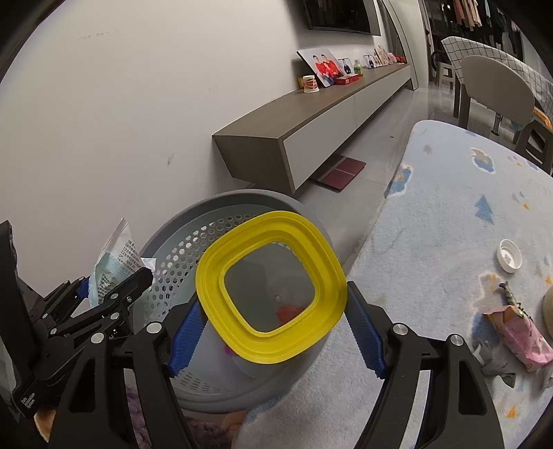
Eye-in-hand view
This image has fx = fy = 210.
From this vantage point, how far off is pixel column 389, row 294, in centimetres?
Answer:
~16.1 cm.
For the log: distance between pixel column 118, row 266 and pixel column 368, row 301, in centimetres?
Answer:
~20.8 cm.
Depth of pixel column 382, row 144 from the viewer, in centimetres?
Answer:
~107.4 cm.
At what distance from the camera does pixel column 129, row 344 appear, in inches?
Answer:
~2.6 in.
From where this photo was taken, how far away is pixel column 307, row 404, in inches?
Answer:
~4.8 in.
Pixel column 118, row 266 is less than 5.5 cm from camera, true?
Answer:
No.
